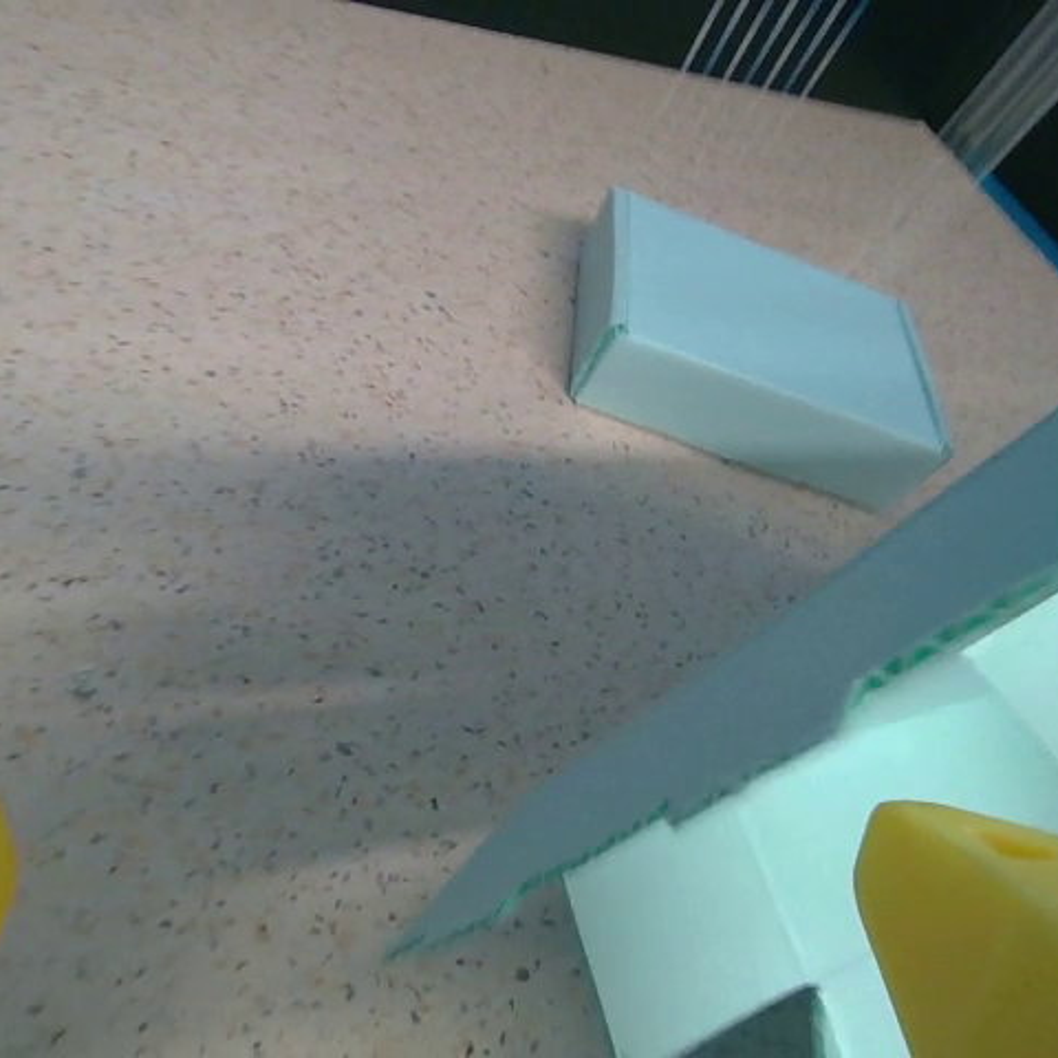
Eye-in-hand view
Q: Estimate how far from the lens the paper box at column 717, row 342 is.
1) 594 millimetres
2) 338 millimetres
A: 2
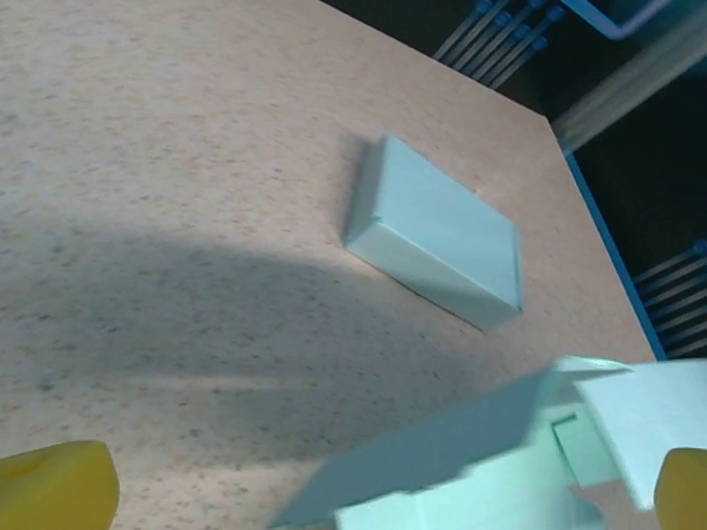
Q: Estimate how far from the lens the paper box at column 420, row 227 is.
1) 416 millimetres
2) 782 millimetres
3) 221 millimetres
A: 1
